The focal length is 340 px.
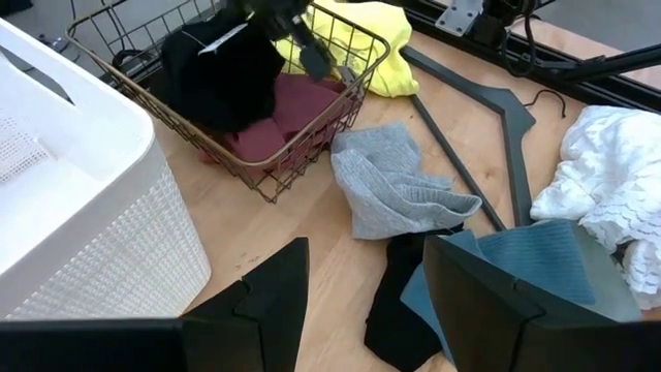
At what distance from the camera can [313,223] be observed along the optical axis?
1.257ft

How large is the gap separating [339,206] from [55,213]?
12.28 inches

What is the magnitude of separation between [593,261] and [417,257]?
0.19 metres

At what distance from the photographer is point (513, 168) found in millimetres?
433

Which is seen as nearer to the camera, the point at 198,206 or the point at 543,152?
the point at 198,206

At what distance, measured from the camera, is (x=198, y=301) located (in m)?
0.33

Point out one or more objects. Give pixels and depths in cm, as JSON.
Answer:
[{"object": "basket", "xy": [309, 155], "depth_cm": 41.4}, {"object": "black cloth", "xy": [220, 76], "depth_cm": 35.1}]

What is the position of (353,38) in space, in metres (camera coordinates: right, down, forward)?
(0.027, -0.200, 0.443)

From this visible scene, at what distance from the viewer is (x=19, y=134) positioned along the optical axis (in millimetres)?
352

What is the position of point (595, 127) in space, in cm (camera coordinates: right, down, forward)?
(30.9, -7.3, 38.9)

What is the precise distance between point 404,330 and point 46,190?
41.3 centimetres

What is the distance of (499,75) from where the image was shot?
0.54m

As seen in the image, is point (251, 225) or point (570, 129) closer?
point (251, 225)

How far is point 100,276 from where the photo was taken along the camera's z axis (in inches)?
7.35

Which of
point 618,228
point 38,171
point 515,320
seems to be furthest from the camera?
point 38,171

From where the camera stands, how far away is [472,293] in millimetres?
75

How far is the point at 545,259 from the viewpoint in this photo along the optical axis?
0.33 meters

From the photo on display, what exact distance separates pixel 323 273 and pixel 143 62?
38.5 cm
